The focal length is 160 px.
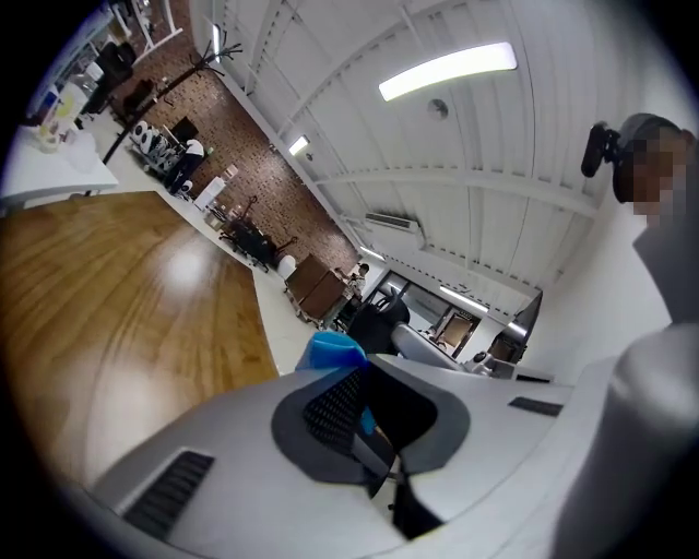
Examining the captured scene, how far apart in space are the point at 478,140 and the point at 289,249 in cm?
490.7

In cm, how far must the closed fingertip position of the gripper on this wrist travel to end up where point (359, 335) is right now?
61.4

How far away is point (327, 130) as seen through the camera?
2424 mm

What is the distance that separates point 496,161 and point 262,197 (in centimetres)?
470.7

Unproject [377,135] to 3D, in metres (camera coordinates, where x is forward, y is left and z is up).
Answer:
(1.950, -0.235, 1.990)

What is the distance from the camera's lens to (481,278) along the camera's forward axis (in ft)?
9.470

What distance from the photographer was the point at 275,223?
4.162 m

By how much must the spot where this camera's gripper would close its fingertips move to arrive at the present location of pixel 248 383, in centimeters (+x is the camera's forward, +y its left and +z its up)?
(12.5, 21.4, -14.7)

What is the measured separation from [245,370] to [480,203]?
2.584 metres

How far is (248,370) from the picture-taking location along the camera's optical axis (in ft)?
0.860

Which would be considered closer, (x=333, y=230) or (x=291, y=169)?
(x=291, y=169)

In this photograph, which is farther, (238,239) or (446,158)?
(238,239)

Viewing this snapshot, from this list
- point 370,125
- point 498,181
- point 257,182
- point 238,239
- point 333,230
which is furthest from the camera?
point 333,230

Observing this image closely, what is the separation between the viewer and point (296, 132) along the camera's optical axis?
2.905 metres

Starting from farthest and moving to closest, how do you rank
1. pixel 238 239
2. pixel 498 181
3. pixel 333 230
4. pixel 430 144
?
1. pixel 333 230
2. pixel 238 239
3. pixel 430 144
4. pixel 498 181

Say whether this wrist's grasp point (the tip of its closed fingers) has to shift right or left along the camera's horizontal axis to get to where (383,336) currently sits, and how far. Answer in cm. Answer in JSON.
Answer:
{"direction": "right", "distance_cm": 11.9}

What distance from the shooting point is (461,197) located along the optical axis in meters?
1.910

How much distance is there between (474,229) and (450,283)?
218.4 cm

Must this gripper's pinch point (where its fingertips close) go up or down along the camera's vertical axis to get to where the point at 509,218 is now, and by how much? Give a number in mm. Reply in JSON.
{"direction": "up", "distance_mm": 750}

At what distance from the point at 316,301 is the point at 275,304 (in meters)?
0.733

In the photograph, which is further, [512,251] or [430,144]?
[512,251]

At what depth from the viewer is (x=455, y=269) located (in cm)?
330.1

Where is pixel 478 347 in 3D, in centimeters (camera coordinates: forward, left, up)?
(328.8, -284.2, -177.2)

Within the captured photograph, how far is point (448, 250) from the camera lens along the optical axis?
3.120m

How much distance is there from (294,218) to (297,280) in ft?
7.084

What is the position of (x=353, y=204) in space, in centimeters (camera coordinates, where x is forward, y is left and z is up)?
(426.3, 20.2, 189.3)

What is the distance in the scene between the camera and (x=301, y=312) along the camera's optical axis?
281.4cm
